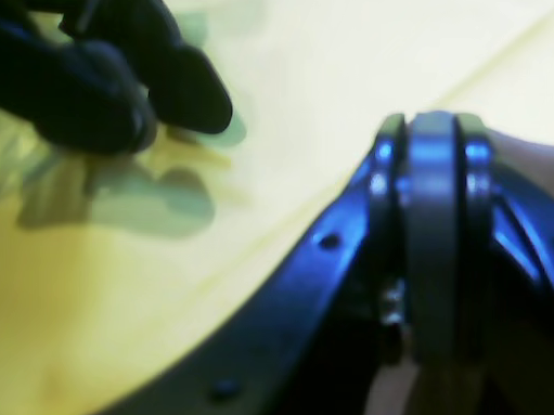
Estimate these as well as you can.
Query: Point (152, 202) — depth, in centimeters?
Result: 30.9 centimeters
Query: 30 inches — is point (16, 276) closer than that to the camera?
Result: yes
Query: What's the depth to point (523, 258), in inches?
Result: 3.1 inches
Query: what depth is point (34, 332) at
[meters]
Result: 0.296 meters
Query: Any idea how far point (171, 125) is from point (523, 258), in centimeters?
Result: 25.2 centimeters
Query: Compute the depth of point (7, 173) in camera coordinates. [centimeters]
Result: 34.8 centimeters
